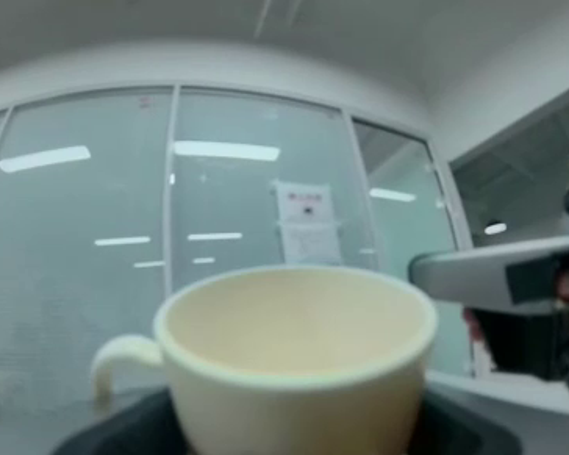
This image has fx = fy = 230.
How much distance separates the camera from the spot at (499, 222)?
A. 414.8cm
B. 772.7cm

A.

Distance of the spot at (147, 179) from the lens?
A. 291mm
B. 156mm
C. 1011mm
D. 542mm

C.

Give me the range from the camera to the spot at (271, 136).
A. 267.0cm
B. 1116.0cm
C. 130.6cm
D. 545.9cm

C.

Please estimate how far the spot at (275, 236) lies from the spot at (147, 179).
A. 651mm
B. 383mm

A.

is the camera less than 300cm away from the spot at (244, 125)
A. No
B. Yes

B.

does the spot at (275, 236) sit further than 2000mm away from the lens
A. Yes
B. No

B.

